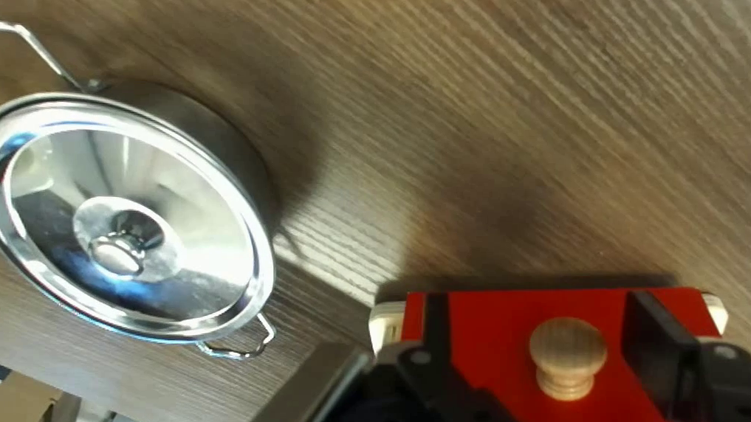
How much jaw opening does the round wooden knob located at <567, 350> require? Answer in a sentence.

To fit around the round wooden knob located at <567, 350>, the fingers should spread 0.024 m.

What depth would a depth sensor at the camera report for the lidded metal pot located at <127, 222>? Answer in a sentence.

In camera coordinates, the lidded metal pot located at <127, 222> has a depth of 0.183 m.

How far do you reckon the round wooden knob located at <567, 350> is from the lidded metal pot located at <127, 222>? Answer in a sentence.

The distance separating the round wooden knob located at <567, 350> and the lidded metal pot located at <127, 222> is roughly 0.153 m.

